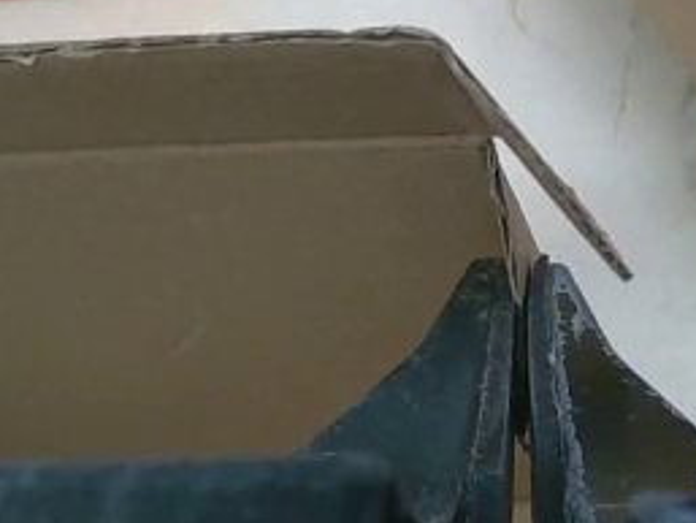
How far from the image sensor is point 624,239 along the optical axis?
318mm

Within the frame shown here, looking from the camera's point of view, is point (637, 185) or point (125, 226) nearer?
point (125, 226)

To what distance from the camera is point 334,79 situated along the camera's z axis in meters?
0.144

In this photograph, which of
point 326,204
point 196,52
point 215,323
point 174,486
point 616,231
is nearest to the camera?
point 174,486

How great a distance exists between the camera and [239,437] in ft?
0.784

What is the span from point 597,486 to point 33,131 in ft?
0.395

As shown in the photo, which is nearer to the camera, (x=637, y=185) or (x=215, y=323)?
(x=215, y=323)

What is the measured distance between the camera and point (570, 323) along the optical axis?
0.117 metres

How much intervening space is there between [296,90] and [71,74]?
0.032 meters

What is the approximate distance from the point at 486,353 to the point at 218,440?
143 mm

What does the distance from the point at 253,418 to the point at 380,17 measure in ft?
0.651

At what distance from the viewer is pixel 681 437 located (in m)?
0.085

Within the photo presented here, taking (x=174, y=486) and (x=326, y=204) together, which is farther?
(x=326, y=204)

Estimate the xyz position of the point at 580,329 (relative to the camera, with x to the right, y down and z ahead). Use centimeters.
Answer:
(2.5, 0.7, 11.5)

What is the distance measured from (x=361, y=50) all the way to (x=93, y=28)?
12.27 inches

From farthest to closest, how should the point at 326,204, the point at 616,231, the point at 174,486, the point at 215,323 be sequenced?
the point at 616,231
the point at 215,323
the point at 326,204
the point at 174,486

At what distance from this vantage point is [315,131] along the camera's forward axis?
15.7 centimetres

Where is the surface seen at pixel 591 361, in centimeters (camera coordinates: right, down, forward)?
(2.4, 1.0, 10.4)

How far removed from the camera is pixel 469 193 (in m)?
0.160

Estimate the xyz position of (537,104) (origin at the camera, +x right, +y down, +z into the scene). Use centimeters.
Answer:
(6.3, -5.2, 34.9)

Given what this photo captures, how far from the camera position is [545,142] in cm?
34.2

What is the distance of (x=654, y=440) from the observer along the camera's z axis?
0.275 ft

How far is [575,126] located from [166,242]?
0.622 feet
